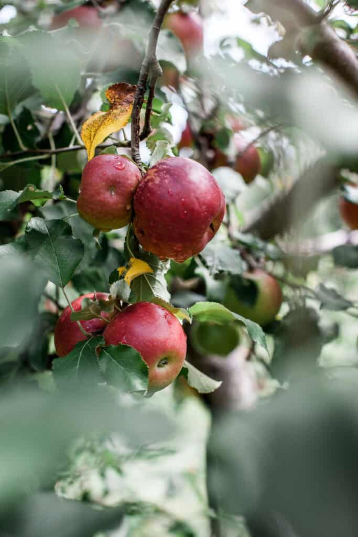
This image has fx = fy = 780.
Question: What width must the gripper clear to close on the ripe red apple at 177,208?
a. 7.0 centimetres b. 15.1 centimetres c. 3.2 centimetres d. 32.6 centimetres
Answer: a

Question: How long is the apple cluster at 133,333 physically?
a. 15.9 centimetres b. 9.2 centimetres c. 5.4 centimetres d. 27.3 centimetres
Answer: b

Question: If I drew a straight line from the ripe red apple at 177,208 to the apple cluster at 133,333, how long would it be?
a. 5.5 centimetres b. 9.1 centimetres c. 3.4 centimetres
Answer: b

